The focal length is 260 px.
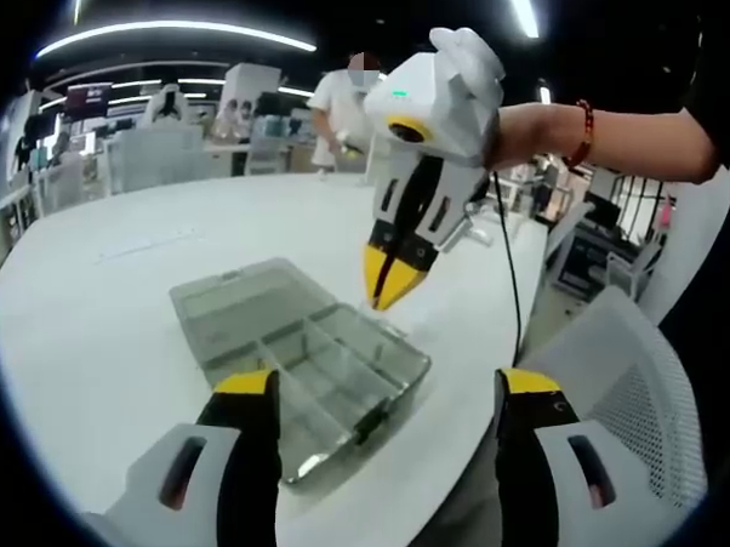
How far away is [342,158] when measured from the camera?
151.0 centimetres

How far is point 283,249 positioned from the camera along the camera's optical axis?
46.4cm

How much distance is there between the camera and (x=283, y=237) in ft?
1.667

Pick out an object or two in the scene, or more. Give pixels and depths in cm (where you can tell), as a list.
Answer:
- box (302, 343): 24.8 cm
- red bead bracelet (583, 131)

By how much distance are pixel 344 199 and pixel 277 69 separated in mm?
4742

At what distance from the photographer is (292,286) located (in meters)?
0.303

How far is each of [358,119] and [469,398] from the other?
1.539m

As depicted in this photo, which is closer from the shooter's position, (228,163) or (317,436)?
(317,436)

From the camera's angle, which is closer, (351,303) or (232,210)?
(351,303)

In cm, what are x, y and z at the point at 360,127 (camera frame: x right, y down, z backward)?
(-3.8, -87.1, -137.4)

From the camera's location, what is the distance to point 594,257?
6.526ft

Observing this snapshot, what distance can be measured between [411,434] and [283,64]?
5.409 m

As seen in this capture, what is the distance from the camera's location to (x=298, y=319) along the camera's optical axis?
9.40 inches

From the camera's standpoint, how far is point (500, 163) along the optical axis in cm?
16.3

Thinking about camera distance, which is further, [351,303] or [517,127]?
[351,303]

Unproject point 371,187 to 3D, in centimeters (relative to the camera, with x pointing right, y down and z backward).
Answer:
(2.8, -40.5, -116.7)

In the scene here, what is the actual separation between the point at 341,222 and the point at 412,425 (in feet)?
1.729

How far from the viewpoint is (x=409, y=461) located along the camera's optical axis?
0.169 metres
